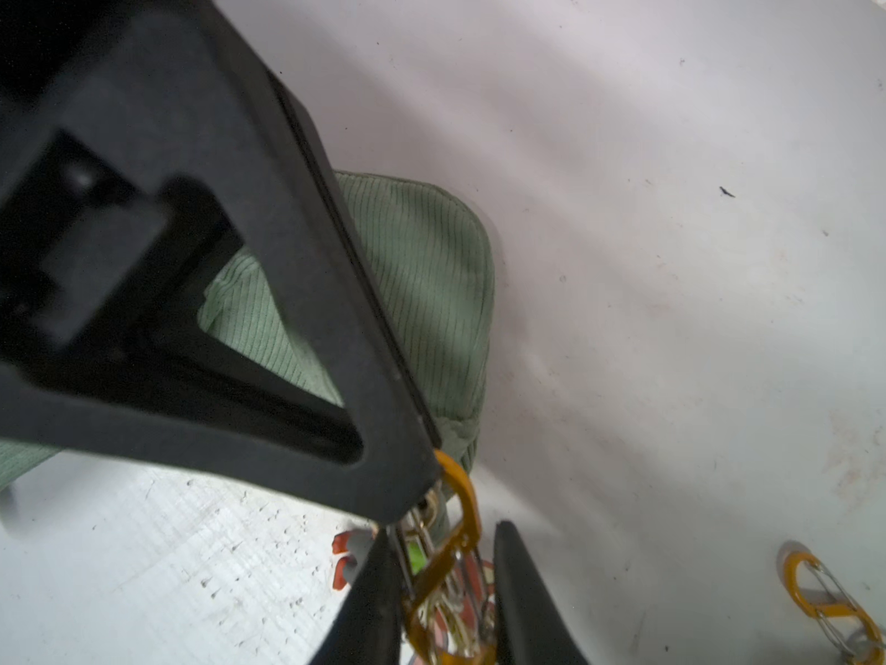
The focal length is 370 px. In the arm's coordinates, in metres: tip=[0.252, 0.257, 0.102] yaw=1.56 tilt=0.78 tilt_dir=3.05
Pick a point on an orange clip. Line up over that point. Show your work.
Orange clip: pixel (459, 488)
Going straight down, the gripper lands at: (448, 541)
Gap right in the image ≈ 0.001 m
Gap up in the image ≈ 0.013 m
Image right, in the arm's axes = (cos(yaw), sin(yaw)) = (cos(1.56), sin(1.56)) = (0.011, 1.000)
Image up, in the arm's axes = (-sin(yaw), cos(yaw)) = (-1.000, 0.011)
Move = gap right · image right + gap up · image up = 0.001 · (0.011, 1.000) + 0.013 · (-1.000, 0.011) = (-0.013, 0.001) m
New position = tip + move = (0.252, 0.257) + (-0.013, 0.001) = (0.239, 0.258) m
Length of the move = √((-0.013)² + 0.001²) = 0.013 m
Already lined up (within 0.02 m)? 0.013 < 0.02, so yes
